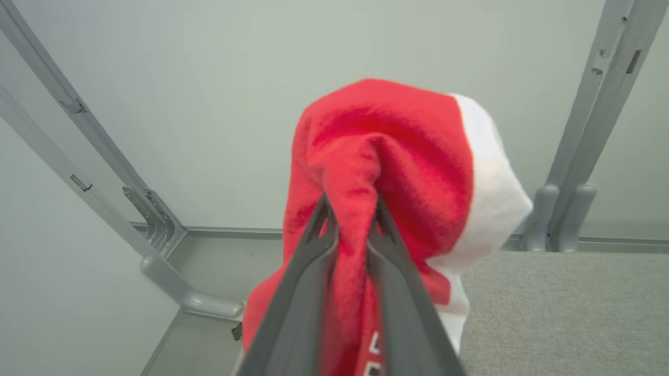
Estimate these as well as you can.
1. camera to pixel (201, 176) distance pls
(Unit: metres) Format: JSON
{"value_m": 0.751}
2. Tell me how far into the scene the table at (593, 317) sits, measured from the camera. (Unit: metres) Format: JSON
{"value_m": 0.276}
3. Estimate the distance between the camera and pixel (554, 366). (Unit: metres) Format: JSON
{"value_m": 0.253}
4. Which has more distance from the camera: pixel (233, 213) or pixel (229, 138)? Format: JSON
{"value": "pixel (233, 213)"}
5. What's the distance to pixel (167, 324) from the camera position (metres)? Format: JSON
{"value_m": 0.672}
6. need distance pixel (22, 45) to the table at (593, 317)
(Unit: metres) Format: JSON
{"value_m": 0.955}
7. Judging from the image, how far is pixel (229, 138) from pixel (233, 213) (metres)? Format: JSON
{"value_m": 0.269}
